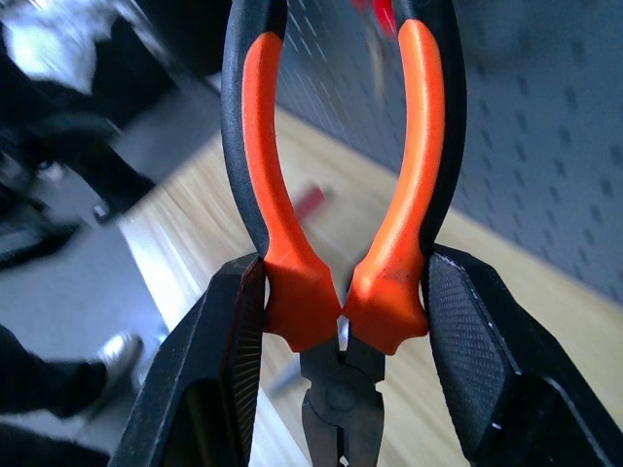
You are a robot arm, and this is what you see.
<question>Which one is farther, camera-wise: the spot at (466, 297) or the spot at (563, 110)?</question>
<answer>The spot at (563, 110)</answer>
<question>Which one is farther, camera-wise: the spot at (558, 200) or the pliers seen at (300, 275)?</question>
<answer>The spot at (558, 200)</answer>
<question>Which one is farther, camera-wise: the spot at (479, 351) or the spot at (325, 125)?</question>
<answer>The spot at (325, 125)</answer>
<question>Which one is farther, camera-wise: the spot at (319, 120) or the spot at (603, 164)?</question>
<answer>The spot at (319, 120)</answer>
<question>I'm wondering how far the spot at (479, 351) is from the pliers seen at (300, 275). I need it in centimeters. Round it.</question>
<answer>Around 4 cm</answer>
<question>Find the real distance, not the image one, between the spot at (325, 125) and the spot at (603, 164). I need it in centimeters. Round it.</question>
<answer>Around 31 cm</answer>
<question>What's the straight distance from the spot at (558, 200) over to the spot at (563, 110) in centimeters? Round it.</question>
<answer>Around 7 cm</answer>
